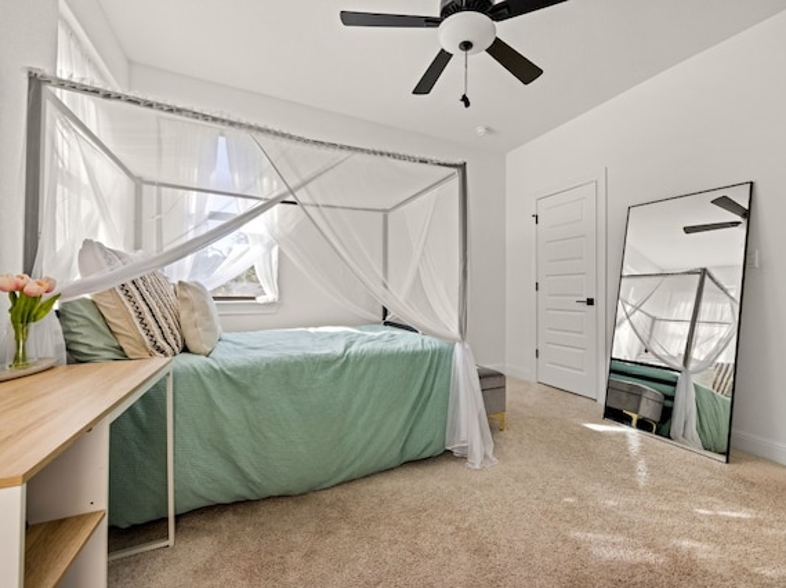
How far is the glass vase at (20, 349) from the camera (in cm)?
125.8
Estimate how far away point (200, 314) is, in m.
1.899
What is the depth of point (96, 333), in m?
1.565
